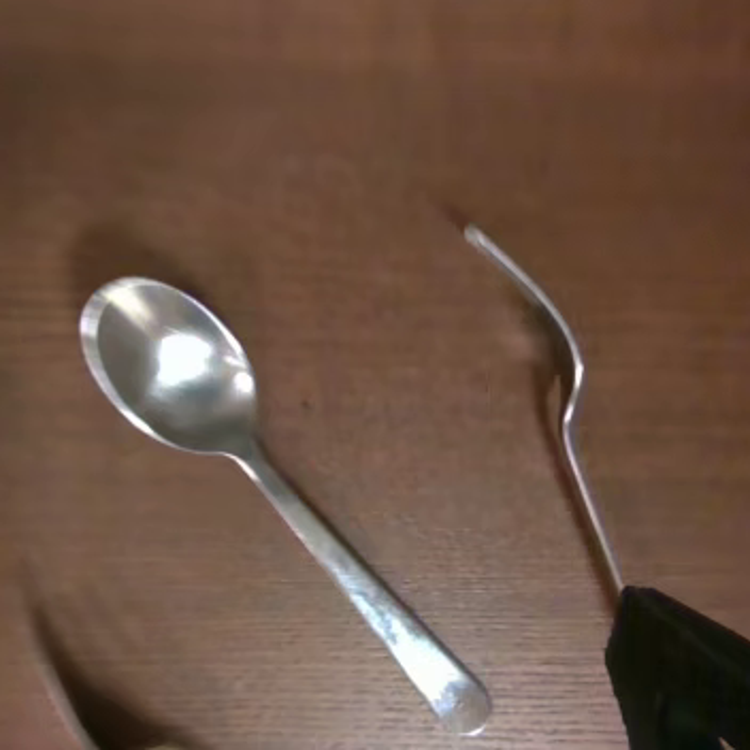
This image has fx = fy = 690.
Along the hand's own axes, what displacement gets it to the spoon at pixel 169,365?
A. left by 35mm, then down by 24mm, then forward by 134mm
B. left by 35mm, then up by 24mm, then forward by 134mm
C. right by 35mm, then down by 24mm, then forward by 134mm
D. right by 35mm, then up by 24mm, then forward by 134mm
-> A.
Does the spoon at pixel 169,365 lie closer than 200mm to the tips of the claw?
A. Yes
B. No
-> A.
